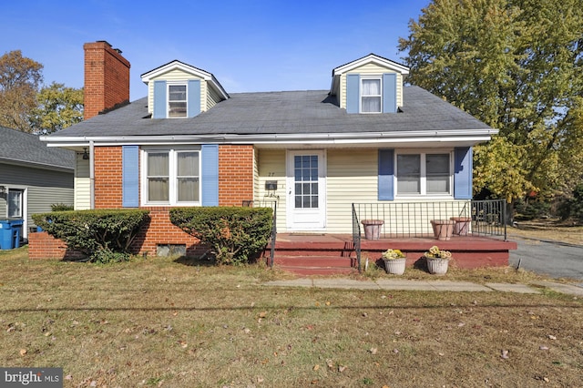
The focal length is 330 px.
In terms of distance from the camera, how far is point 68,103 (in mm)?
30031

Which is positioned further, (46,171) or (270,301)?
(46,171)

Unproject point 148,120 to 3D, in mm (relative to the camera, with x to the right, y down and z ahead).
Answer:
(-4075, -2096, 9516)

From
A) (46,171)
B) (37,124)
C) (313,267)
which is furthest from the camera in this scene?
(37,124)

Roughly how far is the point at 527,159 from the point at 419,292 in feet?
52.7

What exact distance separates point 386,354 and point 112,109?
1104 centimetres

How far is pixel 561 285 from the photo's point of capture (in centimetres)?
611

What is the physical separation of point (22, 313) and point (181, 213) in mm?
2963

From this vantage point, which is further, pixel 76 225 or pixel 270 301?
pixel 76 225

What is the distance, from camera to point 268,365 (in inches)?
124

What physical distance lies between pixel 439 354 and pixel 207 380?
2267mm

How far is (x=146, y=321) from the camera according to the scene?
4.23 m

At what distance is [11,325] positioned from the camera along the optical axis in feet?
13.4

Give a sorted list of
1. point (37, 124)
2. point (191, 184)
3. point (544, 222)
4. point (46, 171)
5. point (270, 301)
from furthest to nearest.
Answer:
point (37, 124) > point (544, 222) > point (46, 171) > point (191, 184) > point (270, 301)

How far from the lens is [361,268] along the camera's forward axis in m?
6.75

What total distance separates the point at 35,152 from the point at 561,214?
3190 centimetres

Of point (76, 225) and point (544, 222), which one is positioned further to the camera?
point (544, 222)

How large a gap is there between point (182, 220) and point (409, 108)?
715 centimetres

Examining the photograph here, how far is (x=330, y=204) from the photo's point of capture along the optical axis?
9.13 meters

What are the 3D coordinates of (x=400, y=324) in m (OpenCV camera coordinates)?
(1.35, 1.62, 4.13)

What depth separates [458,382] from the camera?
2.86 m

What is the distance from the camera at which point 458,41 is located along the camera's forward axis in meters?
18.3

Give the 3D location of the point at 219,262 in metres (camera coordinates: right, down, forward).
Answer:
(-1.54, 1.48, 7.16)
